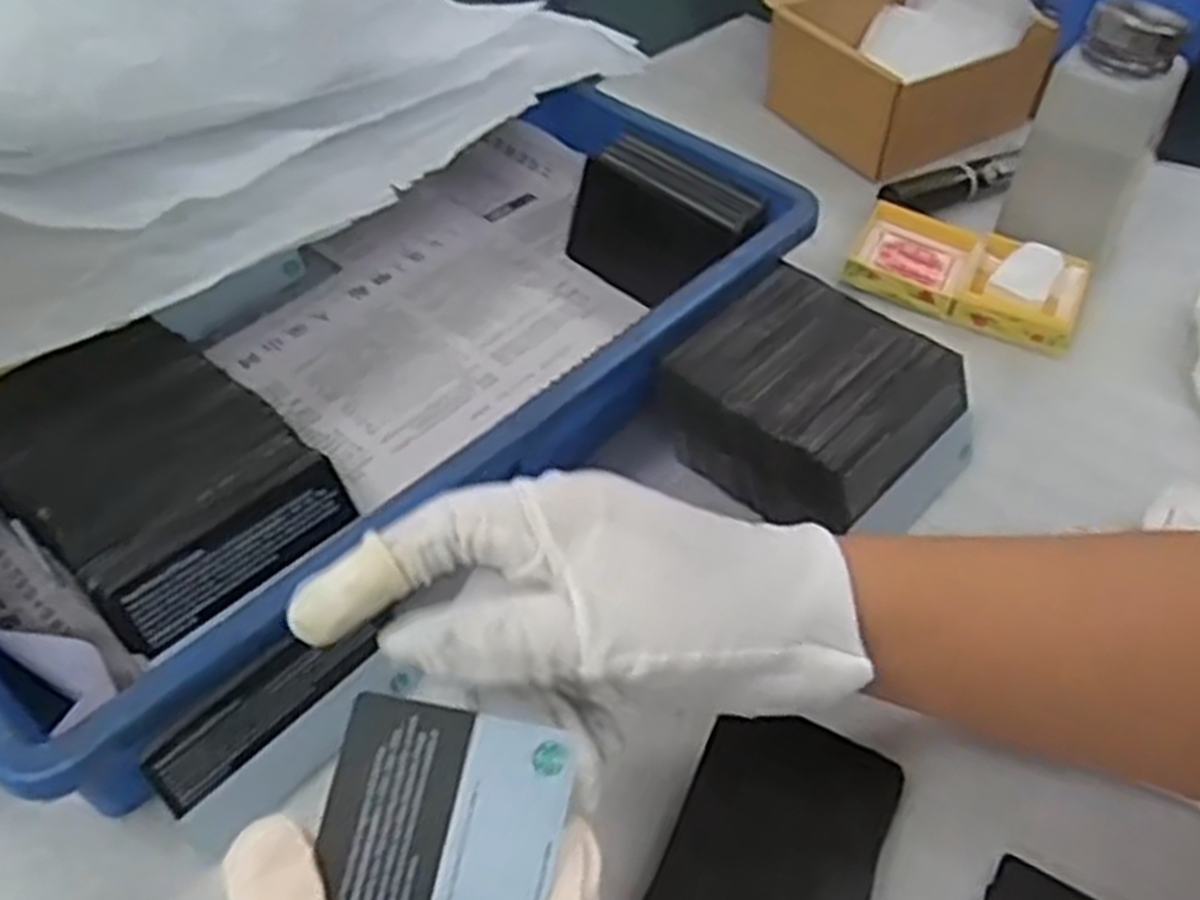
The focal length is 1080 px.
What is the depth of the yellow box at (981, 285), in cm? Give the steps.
Opposite edges: (854, 243), (1081, 311)
True size ≈ 11.5 cm
Apparent size = √((1081 − 854)² + (311 − 243)²) = 237 px
Depth = focal length × true size ÷ apparent size = 1080 × 11.5 ÷ 237 = 52.4 cm
